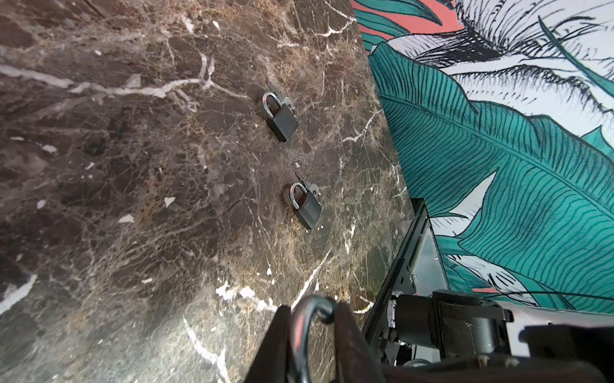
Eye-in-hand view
Q: When you look at this photo, can you tell me which of the two, point <145, 247> or point <389, 16>, is positioned farther away from the camera that took it?
A: point <389, 16>
Q: How far away from the viewer does the brown marble table at <107, 185> sit in mm?
A: 165 millimetres
Q: Estimate the real-world distance between the brown marble table at <107, 185> and point <200, 281>. [mm]
A: 90 millimetres
Q: Tell me if point <200, 281> is farther away than point <497, 84>.
A: no
Q: What is the depth value of point <397, 302> in mm?
A: 406 millimetres
Q: Estimate the real-world distance between point <397, 302> and point <145, 247>. [mm]
A: 354 millimetres
Q: Compute the norm of the vector from point <380, 284> to point <564, 130>. [mm]
A: 418 millimetres
